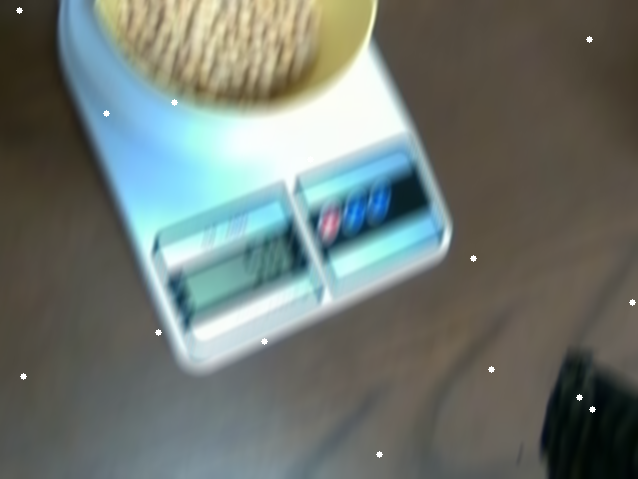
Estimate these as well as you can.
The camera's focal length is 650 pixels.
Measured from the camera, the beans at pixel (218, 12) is 29.3 cm away.
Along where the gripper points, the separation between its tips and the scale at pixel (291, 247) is 19.0 cm.
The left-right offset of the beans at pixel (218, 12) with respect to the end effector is 1.3 cm to the left.
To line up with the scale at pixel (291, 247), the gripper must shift right.
